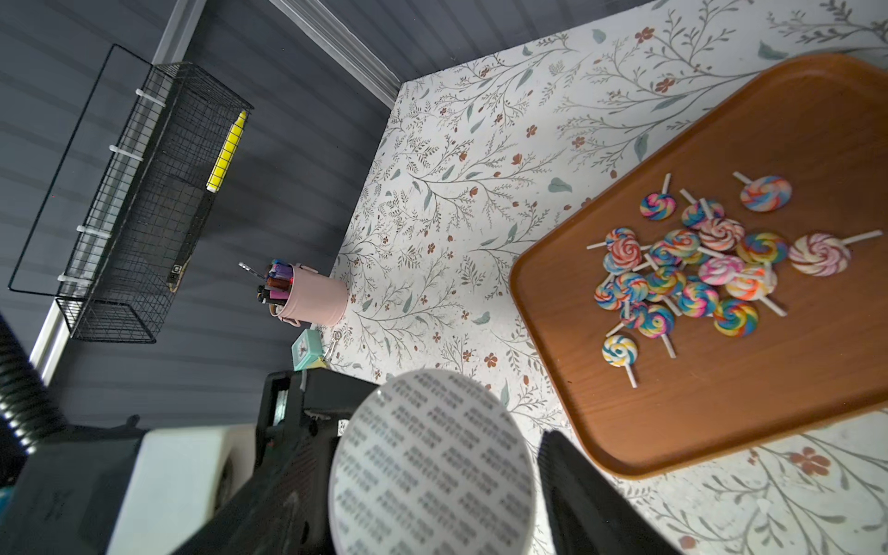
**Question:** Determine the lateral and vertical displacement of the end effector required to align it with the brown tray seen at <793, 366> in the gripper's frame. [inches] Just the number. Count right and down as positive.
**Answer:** (9.6, 2.3)

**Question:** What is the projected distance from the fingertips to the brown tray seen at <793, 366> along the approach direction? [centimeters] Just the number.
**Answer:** 10.1

